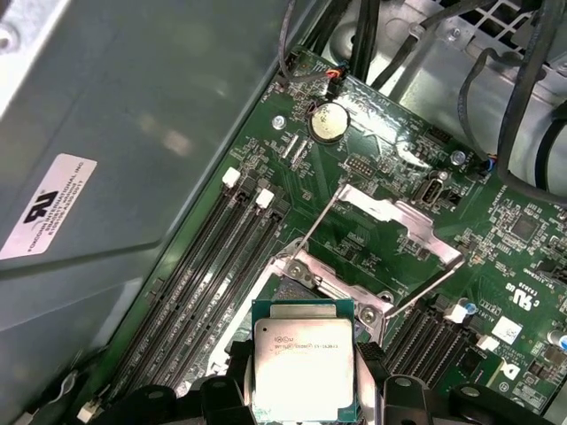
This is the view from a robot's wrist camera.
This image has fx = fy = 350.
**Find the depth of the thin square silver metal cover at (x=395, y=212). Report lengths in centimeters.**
14.5 cm

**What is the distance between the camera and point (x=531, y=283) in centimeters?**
19.2 cm

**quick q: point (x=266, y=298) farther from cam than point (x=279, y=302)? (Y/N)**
Y

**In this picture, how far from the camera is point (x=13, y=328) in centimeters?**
10.8 cm

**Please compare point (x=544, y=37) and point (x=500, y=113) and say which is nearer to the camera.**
Point (x=544, y=37)

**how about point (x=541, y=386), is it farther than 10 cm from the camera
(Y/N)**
Y

